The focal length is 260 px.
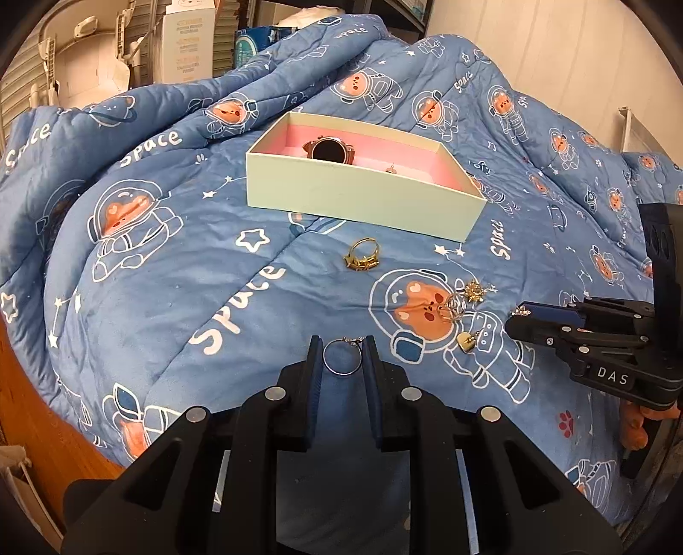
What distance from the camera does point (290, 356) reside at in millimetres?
122

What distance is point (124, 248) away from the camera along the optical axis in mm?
134

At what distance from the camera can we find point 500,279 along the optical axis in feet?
0.651

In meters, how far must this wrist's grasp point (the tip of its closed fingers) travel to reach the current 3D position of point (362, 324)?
0.020

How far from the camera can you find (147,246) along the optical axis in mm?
141

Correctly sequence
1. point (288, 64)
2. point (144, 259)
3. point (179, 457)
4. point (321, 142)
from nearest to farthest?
point (179, 457) → point (144, 259) → point (321, 142) → point (288, 64)

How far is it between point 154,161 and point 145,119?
0.062m

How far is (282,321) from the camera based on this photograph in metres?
0.134

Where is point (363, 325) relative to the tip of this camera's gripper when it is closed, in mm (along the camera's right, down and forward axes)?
(13, -7, 14)

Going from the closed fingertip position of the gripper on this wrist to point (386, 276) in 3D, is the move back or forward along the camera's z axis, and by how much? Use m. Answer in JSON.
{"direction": "forward", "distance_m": 0.044}

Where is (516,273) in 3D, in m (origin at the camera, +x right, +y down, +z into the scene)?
(0.167, -0.002, 0.209)

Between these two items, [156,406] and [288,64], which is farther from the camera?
[288,64]

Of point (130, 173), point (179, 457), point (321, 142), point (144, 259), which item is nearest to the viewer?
point (179, 457)

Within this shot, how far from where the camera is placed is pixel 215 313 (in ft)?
0.417

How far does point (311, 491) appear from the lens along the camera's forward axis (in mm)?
79

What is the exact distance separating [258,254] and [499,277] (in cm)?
19.6

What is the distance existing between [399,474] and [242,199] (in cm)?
21.8

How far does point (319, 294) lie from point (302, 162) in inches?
3.81

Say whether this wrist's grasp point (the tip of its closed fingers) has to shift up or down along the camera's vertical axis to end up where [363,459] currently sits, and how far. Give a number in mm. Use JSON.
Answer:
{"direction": "down", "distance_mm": 42}

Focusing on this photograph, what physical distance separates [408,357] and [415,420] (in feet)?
0.226

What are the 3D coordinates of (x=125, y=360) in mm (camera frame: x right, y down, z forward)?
(-112, 44, 97)

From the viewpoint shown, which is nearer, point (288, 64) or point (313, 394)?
point (313, 394)

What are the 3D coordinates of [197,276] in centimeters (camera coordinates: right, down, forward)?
(-8.5, 0.0, 13.9)

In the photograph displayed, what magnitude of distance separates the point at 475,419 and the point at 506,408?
0.264 feet

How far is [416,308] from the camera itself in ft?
0.524

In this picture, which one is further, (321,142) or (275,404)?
(321,142)

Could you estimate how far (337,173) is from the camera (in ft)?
0.600
